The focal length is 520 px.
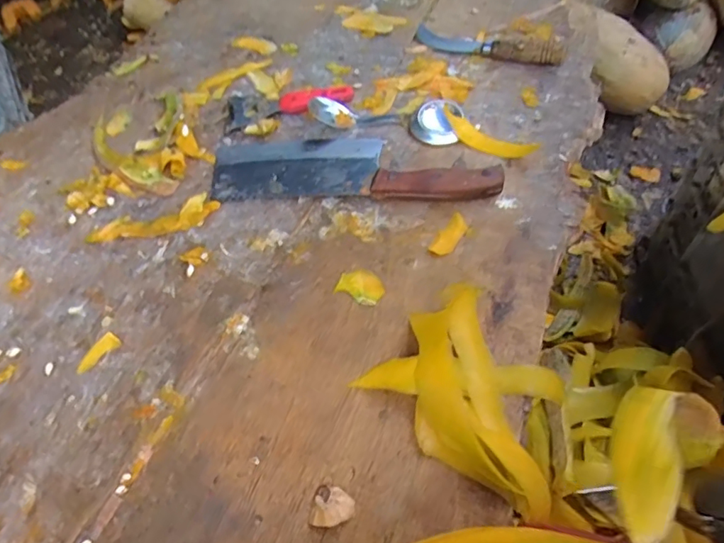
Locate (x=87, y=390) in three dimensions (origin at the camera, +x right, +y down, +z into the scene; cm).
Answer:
(-21.4, 9.3, 40.4)

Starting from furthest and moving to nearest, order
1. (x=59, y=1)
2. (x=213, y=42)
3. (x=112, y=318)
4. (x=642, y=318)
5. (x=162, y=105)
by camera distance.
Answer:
(x=59, y=1) → (x=642, y=318) → (x=213, y=42) → (x=162, y=105) → (x=112, y=318)

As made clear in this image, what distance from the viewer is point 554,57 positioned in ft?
1.776

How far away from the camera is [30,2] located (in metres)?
1.032

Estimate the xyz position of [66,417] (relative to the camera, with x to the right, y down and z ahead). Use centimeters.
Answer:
(-22.4, 11.0, 39.2)

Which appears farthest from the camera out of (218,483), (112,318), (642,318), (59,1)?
(59,1)

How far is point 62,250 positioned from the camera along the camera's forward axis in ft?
1.561

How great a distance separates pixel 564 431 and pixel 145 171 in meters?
0.485

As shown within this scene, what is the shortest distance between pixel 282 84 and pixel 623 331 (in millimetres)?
520

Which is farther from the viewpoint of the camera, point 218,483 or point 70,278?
point 70,278

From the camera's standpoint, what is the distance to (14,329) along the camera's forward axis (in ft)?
1.418

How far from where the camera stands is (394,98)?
0.569 m

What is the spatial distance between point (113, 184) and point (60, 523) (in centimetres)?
30.8

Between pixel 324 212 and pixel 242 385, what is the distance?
0.592ft

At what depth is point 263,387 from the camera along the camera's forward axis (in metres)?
0.404

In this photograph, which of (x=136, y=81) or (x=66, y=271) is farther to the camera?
(x=136, y=81)

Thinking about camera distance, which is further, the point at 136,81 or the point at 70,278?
the point at 136,81

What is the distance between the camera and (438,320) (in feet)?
1.339

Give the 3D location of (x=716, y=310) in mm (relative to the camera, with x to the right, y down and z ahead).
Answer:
(374, 41, 560)

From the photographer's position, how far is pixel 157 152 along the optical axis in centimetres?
53.4

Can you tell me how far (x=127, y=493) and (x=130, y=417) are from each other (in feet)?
0.176

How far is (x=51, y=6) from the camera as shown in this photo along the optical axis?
1042 millimetres

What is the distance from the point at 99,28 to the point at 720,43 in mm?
1094
